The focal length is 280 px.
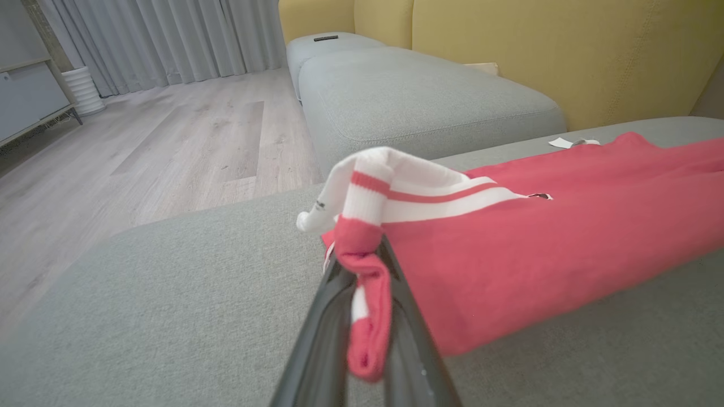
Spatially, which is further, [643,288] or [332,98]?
[332,98]

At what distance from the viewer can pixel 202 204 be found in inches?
40.08

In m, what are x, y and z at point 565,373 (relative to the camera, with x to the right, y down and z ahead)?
(0.115, 0.090, 0.152)

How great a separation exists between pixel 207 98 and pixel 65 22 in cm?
180.1

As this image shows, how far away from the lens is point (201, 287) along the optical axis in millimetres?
232

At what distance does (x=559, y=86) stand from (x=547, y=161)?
547 millimetres

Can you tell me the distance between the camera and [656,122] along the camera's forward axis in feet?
1.50

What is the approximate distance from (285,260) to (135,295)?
0.13 m

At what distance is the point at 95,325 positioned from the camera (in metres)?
0.21

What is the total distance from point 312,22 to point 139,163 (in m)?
1.83

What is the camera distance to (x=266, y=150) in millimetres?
1372

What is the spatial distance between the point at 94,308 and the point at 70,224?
1157 millimetres

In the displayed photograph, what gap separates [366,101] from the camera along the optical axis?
66.0cm

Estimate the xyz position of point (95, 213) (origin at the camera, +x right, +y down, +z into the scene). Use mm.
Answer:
(-1038, -8, 1035)

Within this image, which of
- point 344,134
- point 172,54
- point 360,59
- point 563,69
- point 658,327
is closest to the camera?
point 658,327

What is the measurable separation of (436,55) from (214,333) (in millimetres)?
1358

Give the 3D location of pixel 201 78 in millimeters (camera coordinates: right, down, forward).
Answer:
(-1807, -1549, 3053)

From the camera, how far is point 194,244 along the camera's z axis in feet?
0.93

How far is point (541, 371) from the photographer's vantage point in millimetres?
154

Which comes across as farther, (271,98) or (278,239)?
(271,98)

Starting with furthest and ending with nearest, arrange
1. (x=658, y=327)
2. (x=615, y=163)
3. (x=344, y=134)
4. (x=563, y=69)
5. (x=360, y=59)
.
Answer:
(x=360, y=59) > (x=563, y=69) > (x=344, y=134) > (x=615, y=163) > (x=658, y=327)

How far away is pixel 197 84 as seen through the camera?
114.76 inches

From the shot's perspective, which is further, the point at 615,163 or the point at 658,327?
the point at 615,163
